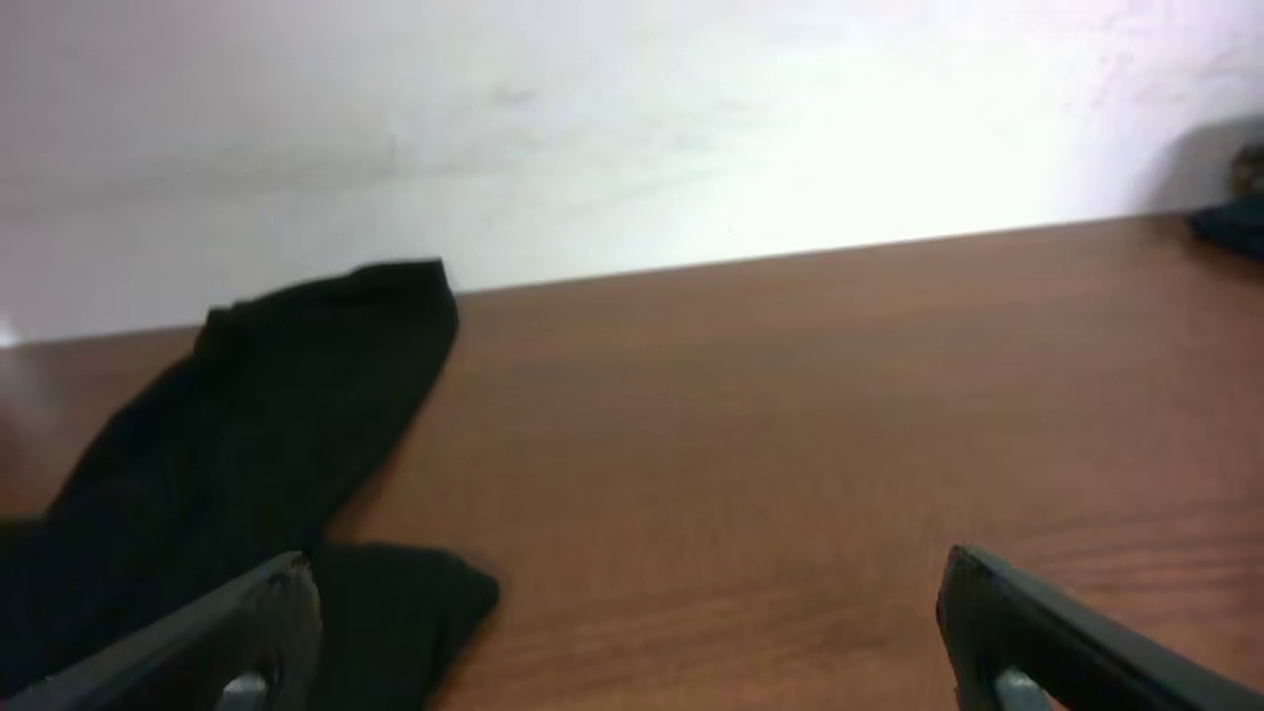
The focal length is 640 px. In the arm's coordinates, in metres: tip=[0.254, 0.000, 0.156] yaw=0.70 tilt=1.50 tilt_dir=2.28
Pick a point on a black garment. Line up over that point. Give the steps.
Black garment: pixel (222, 467)
Where the gripper would land: below the image
Offset right in the image ≈ -0.261 m
Offset up in the image ≈ 0.232 m
Image right, in the arm's axes = (cos(yaw), sin(yaw)) = (cos(0.70), sin(0.70)) = (0.765, 0.644)
Image up, in the arm's axes = (-sin(yaw), cos(yaw)) = (-0.644, 0.765)
Move = offset right × image right + offset up × image up = -0.261 × (0.765, 0.644) + 0.232 × (-0.644, 0.765) = (-0.349, 0.009) m
Target = tip + move = (0.254, 0.000) + (-0.349, 0.009) = (-0.095, 0.009) m
Length of the move = √((-0.349)² + 0.009²) = 0.349 m
Lined up before the move (within 0.02 m)? 0.349 ≥ 0.02, so no
